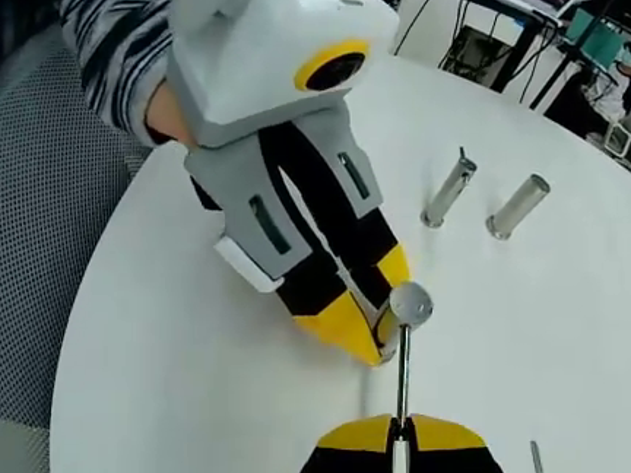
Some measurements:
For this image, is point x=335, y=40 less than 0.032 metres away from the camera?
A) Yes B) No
B
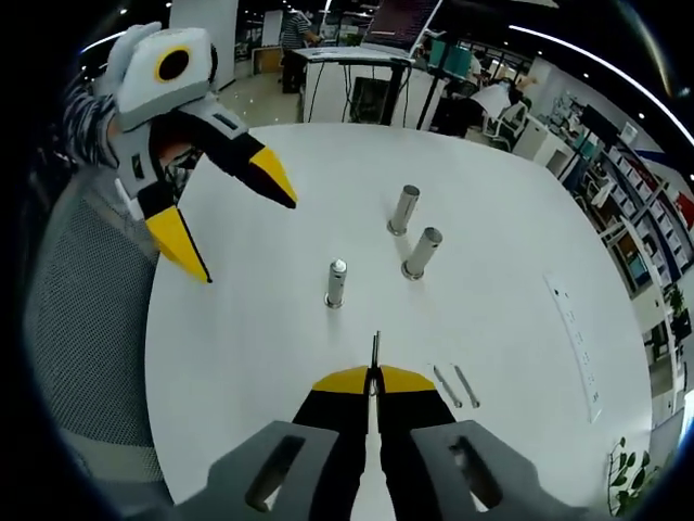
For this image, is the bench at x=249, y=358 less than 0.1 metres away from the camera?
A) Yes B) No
B
